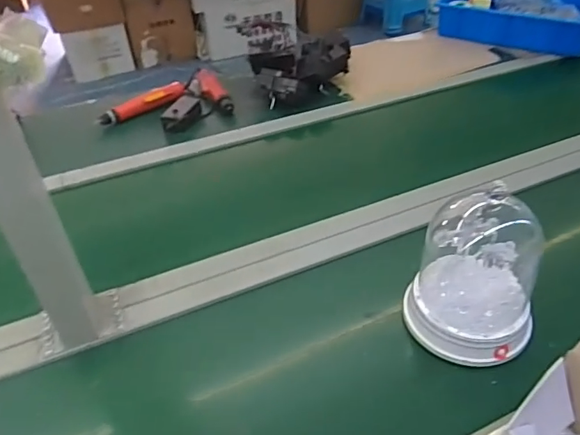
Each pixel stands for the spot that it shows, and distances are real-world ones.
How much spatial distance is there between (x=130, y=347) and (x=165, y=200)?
1.014 ft

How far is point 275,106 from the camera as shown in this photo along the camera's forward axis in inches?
42.18

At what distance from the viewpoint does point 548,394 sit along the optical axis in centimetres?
44.7

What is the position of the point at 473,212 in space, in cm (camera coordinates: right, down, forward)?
(21.0, -0.6, 56.2)

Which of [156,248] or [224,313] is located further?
[156,248]

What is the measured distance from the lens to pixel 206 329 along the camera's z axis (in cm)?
76.2

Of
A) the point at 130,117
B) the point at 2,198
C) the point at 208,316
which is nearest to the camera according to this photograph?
the point at 2,198

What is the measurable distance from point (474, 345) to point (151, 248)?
2.019 feet

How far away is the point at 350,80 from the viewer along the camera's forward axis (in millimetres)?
1179

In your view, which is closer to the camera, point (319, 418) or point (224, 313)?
point (319, 418)

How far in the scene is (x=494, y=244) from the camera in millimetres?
579

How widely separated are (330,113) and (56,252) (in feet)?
2.262

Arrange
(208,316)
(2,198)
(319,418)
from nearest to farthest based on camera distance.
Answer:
(2,198) → (319,418) → (208,316)

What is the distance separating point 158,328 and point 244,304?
13.3 cm

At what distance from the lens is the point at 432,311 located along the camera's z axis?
59.8 centimetres

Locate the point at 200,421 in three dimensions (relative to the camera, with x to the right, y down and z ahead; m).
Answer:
(-0.131, 0.301, 0.736)

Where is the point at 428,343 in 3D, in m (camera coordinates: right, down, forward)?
(0.168, 0.152, 0.596)

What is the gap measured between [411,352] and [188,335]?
32.9cm

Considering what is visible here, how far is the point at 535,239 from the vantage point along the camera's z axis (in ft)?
1.729

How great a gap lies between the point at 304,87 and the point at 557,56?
0.634 metres

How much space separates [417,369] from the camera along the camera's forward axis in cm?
65.8

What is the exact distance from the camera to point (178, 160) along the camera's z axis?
96.2 centimetres
